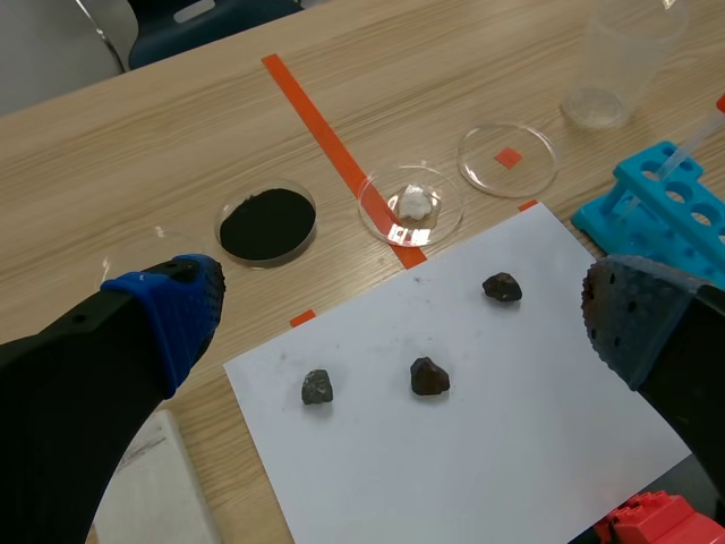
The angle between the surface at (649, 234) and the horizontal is 7 deg.
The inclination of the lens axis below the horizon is 59 deg.
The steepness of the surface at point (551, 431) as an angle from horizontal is 0 deg.
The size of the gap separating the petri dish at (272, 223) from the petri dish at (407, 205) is 0.037 meters.
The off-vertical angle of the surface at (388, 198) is 88 deg.
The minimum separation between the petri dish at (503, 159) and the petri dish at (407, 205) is 0.016 meters.
